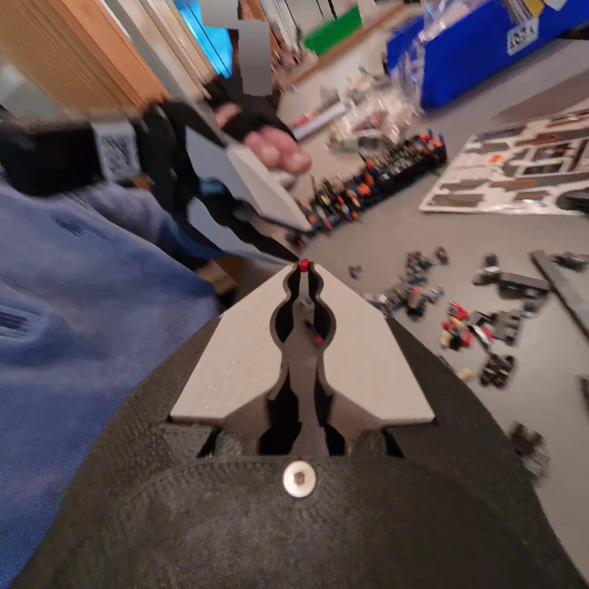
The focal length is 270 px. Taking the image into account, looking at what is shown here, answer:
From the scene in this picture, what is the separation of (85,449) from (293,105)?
1.43 m

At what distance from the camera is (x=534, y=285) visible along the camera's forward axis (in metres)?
0.20

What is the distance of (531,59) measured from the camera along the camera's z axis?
404 mm

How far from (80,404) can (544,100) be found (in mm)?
598

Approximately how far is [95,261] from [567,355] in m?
0.40

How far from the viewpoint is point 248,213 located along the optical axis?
0.21 meters

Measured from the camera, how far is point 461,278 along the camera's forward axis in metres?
0.24

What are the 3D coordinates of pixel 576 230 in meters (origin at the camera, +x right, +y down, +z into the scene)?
(0.229, -0.052, 0.212)

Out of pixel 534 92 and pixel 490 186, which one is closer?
pixel 490 186

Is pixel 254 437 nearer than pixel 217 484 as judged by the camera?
No

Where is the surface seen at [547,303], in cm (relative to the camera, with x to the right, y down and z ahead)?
(18.5, 0.6, 19.1)

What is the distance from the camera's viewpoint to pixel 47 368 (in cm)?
21.9

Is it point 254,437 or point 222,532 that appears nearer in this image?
point 222,532

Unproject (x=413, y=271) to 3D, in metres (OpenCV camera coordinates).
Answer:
(0.119, -0.024, 0.266)

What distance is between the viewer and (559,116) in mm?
291

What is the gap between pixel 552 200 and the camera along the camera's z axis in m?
0.24

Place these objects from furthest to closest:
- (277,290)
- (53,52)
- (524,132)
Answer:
(53,52) → (524,132) → (277,290)

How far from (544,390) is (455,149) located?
33.3cm

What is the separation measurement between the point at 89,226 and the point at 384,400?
34.2 cm

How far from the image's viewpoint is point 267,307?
0.324 feet

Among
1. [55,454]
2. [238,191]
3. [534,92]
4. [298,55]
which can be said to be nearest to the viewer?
[238,191]

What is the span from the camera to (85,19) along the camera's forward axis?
1.802 ft
